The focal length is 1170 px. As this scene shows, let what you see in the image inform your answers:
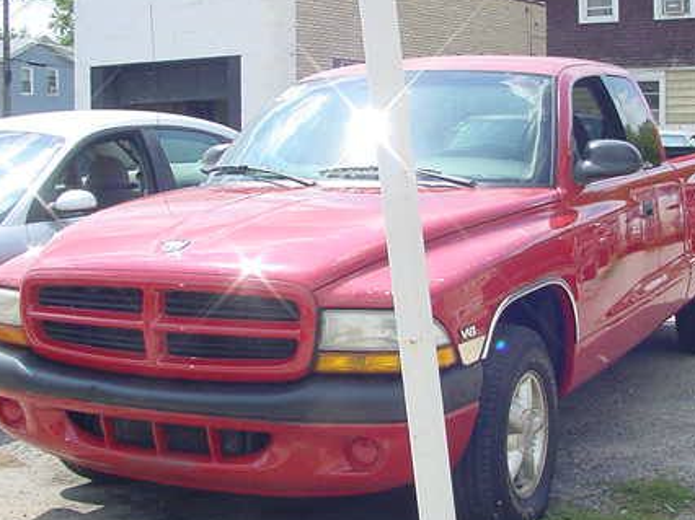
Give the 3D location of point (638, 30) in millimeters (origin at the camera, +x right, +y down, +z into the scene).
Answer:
(7370, -5826, 29033)

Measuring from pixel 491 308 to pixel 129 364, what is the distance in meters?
1.29

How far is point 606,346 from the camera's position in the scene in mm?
5358

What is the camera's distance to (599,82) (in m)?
6.08

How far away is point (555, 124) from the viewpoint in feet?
17.3

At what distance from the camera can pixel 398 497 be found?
188 inches

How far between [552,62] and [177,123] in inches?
109

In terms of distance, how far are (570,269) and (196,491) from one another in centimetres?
183

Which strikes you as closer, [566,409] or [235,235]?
[235,235]

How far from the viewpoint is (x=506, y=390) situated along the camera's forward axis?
13.7 ft

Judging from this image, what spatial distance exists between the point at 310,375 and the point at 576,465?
186cm

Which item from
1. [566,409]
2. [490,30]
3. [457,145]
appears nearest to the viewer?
[457,145]

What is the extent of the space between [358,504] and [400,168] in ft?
5.83

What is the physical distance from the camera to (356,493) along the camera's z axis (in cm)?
394

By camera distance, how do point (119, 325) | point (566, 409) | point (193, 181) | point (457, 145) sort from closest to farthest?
point (119, 325), point (457, 145), point (566, 409), point (193, 181)

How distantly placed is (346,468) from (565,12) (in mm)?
27416

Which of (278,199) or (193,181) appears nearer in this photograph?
(278,199)

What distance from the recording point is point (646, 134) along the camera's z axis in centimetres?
653

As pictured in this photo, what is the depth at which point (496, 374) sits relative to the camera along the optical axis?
13.7 feet

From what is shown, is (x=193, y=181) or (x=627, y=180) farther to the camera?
(x=193, y=181)

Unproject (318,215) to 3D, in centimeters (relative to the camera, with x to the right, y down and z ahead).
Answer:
(-11, -17, 446)

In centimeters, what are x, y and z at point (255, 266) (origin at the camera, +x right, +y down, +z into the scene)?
(-31, 2, 396)

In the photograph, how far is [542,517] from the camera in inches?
176
